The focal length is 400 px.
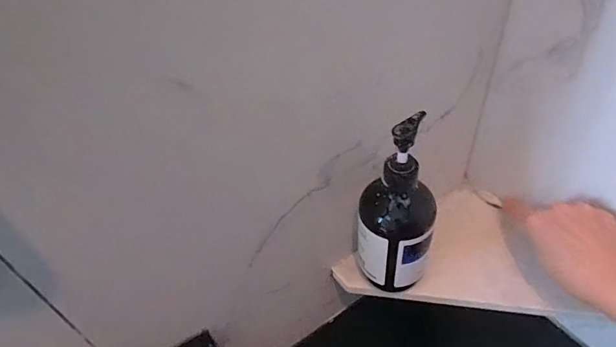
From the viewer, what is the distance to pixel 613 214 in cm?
39.3

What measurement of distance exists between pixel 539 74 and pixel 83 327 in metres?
0.47

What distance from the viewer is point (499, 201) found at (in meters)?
0.52

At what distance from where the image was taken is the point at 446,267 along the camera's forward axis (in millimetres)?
473

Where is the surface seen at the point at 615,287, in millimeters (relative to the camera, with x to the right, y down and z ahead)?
(253, 94, 332)

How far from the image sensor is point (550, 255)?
0.39 meters

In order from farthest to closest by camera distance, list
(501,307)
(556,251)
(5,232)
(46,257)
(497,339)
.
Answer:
1. (497,339)
2. (501,307)
3. (556,251)
4. (46,257)
5. (5,232)

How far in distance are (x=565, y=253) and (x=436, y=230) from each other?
0.16m

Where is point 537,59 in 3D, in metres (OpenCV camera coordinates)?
(0.227, -0.112, 0.398)

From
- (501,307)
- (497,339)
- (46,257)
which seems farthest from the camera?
(497,339)

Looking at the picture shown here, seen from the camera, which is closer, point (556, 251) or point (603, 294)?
point (603, 294)

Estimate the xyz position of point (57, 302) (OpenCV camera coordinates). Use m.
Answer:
(-0.175, 0.090, 0.281)

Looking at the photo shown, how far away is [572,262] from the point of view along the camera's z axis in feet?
1.18

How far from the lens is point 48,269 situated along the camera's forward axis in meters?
0.27

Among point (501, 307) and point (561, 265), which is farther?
point (501, 307)

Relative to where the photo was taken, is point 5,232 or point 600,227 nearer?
point 5,232

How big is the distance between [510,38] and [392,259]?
0.828ft

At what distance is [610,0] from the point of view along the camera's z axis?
0.32m

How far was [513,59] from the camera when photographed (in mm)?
418

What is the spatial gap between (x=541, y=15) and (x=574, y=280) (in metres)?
0.24

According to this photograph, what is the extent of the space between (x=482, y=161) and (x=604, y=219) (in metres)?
0.16

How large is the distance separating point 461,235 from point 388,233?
6.77 inches

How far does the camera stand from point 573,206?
1.293 feet
